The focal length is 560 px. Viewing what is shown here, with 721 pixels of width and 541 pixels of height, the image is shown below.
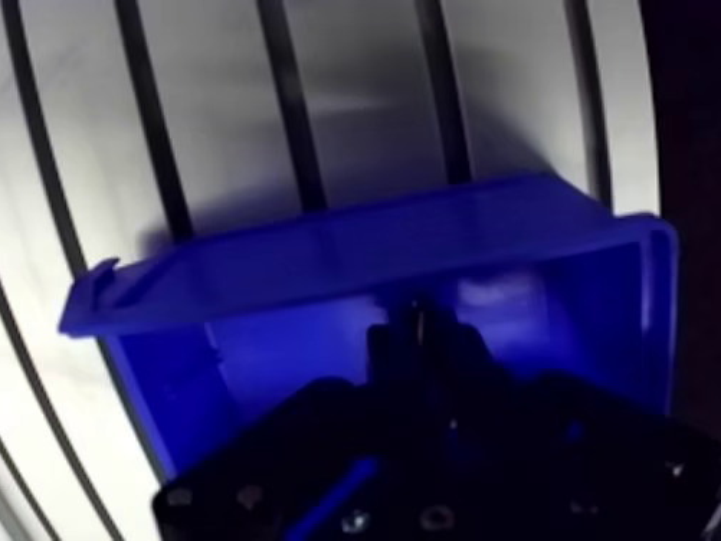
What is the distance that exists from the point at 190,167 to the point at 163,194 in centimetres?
1.6

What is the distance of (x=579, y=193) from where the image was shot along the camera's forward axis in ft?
0.487

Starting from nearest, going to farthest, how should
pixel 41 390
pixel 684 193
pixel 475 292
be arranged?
pixel 475 292
pixel 41 390
pixel 684 193

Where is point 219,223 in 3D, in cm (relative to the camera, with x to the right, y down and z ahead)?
(-5.0, -1.7, 19.1)

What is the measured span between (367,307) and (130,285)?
8.6 cm

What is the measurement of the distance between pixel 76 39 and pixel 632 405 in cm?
21.0

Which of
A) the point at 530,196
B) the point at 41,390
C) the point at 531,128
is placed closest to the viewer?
the point at 530,196

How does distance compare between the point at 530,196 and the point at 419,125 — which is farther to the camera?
the point at 419,125

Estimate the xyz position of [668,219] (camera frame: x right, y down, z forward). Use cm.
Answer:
(70.8, -11.7, 112.2)

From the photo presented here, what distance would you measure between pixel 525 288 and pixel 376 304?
0.180 ft

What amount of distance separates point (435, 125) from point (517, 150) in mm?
29

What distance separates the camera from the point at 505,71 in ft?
0.551

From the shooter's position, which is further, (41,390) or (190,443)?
(41,390)

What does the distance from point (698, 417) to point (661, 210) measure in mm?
660

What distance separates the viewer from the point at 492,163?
0.588ft

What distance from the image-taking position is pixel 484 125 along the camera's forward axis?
6.88 inches

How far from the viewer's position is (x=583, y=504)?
81 millimetres

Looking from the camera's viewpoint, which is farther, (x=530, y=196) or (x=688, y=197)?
(x=688, y=197)

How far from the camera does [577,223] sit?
0.403 feet

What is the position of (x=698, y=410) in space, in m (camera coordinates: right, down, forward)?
(0.968, 0.391, 1.320)

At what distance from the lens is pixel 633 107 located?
16.9 centimetres

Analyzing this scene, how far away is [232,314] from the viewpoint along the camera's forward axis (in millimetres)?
122

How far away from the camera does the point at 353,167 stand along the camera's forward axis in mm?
182
